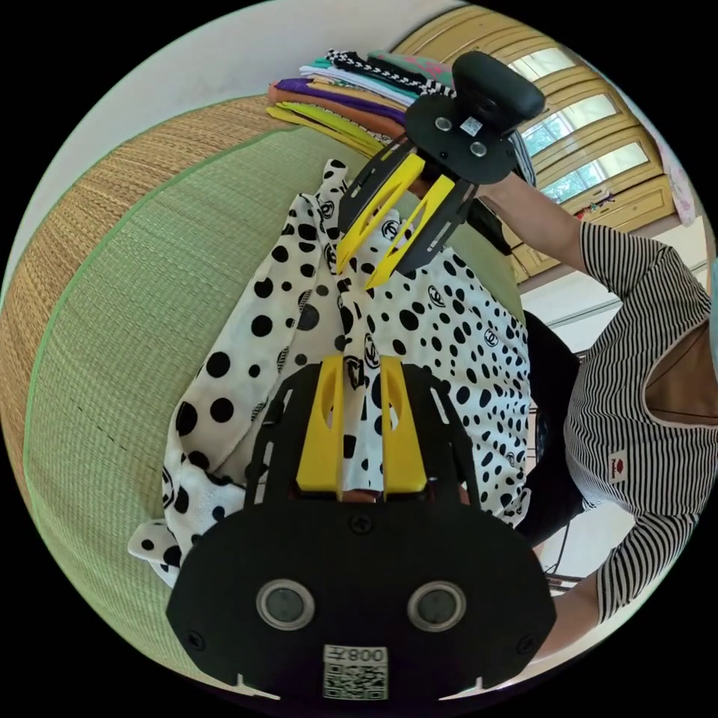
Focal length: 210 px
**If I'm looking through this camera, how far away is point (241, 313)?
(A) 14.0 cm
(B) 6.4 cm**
(A)

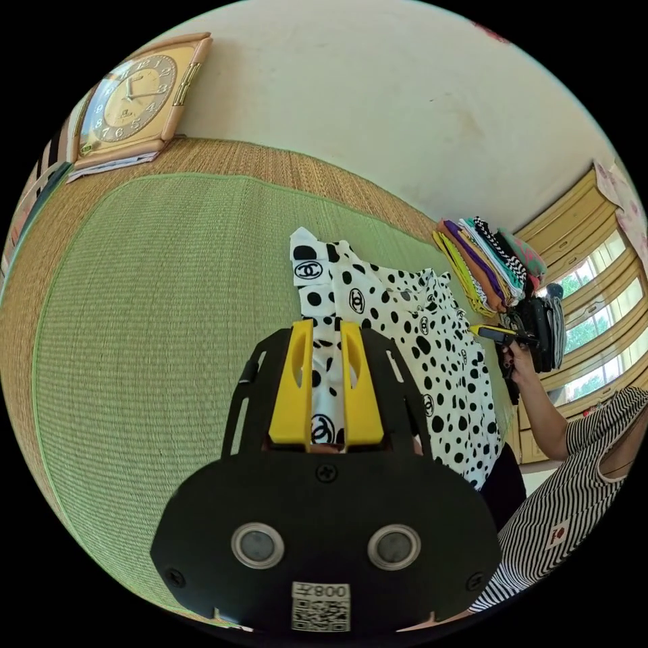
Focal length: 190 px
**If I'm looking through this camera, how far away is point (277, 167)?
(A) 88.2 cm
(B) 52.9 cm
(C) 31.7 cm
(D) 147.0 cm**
(C)

